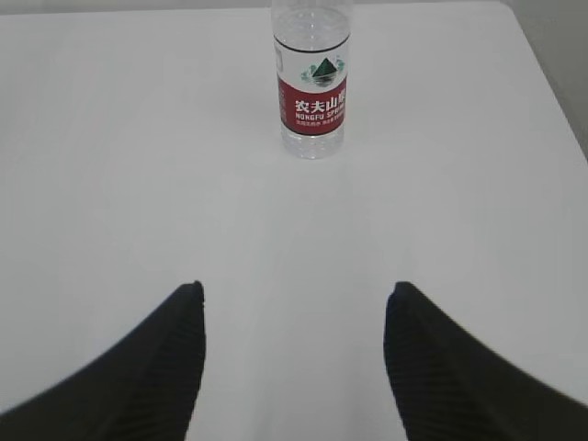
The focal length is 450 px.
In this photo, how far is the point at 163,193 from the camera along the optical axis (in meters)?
0.425

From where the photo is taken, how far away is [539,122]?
0.466 meters

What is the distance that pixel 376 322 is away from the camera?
0.343m

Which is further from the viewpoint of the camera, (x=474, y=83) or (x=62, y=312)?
(x=474, y=83)

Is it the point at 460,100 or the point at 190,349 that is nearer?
the point at 190,349

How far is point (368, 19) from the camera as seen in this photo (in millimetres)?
584

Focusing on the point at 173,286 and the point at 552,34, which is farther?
the point at 552,34

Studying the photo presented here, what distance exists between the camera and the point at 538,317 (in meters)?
0.342

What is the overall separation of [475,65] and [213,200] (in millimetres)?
341

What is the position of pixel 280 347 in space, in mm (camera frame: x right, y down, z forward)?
(-11, 106, 334)

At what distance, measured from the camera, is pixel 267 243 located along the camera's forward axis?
38.9cm

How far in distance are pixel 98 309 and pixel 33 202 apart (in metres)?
0.139

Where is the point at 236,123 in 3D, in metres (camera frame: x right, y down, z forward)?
(-0.063, -0.085, 0.478)

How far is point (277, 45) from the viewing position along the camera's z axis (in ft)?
1.208

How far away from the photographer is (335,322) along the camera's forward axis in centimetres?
34.5

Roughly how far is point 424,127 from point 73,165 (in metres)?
0.356

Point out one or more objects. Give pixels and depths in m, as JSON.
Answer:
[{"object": "bottle", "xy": [312, 83], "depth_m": 0.373}]

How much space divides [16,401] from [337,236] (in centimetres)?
26.6
